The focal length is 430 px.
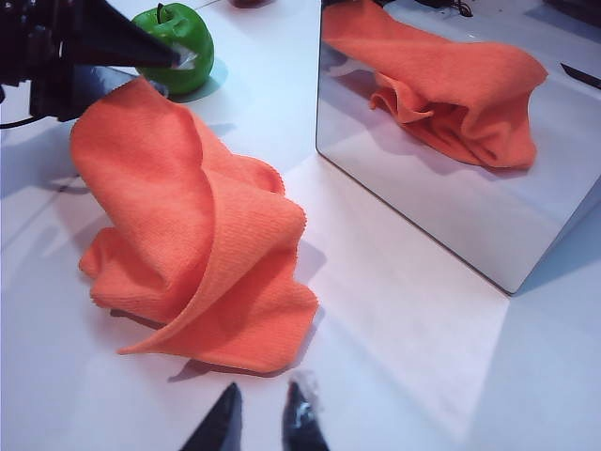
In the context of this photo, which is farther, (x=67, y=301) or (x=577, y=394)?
(x=67, y=301)

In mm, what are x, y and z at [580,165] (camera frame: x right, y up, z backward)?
(134, 28, -209)

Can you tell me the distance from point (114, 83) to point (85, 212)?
10.7cm

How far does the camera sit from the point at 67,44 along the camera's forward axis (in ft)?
0.889

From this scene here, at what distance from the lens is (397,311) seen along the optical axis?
0.930ft

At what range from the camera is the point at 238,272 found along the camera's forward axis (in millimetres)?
233

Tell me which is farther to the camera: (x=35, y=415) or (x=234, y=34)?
(x=234, y=34)

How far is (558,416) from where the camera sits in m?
0.240

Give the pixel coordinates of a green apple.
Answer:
[178, 42]

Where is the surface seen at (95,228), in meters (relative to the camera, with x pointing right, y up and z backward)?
(-0.167, -0.004, -0.340)

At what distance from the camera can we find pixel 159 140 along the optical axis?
0.313 meters

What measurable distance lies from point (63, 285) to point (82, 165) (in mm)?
88

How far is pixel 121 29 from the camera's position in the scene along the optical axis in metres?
0.303

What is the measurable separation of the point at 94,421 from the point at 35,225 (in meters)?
0.176

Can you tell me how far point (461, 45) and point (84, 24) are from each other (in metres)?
0.235

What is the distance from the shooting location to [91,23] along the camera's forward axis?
28.8 centimetres

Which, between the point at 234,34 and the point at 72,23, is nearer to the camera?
the point at 72,23

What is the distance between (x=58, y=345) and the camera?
0.284 meters
